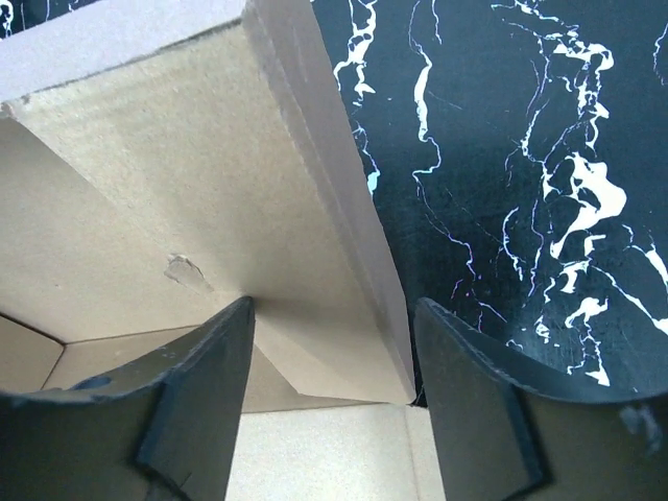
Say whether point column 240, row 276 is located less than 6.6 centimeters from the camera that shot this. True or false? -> false
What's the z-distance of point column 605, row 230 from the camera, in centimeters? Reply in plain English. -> From where the picture was taken, point column 605, row 230 is about 21.3 centimeters away.
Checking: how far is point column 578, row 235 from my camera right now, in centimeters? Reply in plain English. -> The depth of point column 578, row 235 is 21.7 centimeters.
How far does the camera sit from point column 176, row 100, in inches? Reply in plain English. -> In this image, the depth of point column 176, row 100 is roughly 3.5 inches.
